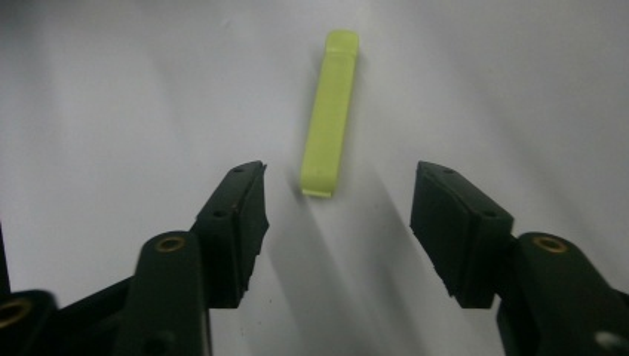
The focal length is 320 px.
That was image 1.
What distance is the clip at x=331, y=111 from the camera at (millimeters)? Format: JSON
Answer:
{"value_mm": 118}
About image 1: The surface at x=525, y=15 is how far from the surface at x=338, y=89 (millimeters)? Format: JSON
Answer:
{"value_mm": 96}
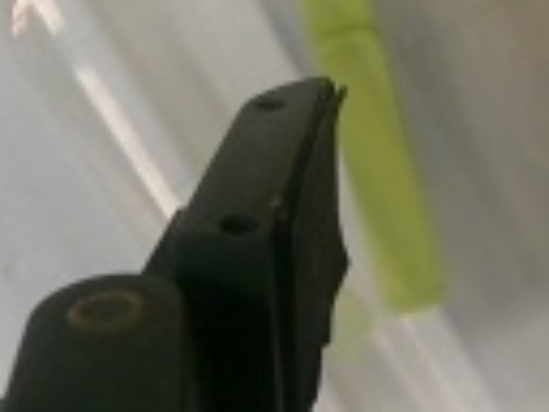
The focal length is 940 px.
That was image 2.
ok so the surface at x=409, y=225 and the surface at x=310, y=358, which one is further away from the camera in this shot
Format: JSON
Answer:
{"value": "surface at x=409, y=225"}
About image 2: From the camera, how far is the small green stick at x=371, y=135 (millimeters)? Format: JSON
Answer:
{"value_mm": 207}
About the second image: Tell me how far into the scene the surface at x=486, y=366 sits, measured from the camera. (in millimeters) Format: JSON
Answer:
{"value_mm": 220}
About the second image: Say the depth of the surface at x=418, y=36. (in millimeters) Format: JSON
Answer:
{"value_mm": 207}
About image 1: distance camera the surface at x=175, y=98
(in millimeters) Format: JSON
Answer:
{"value_mm": 137}
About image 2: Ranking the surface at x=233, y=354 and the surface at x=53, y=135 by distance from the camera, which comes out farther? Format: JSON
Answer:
{"value": "surface at x=53, y=135"}
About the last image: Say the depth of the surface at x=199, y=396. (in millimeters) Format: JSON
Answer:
{"value_mm": 74}
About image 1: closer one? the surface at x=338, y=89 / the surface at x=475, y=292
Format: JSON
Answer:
{"value": "surface at x=475, y=292"}
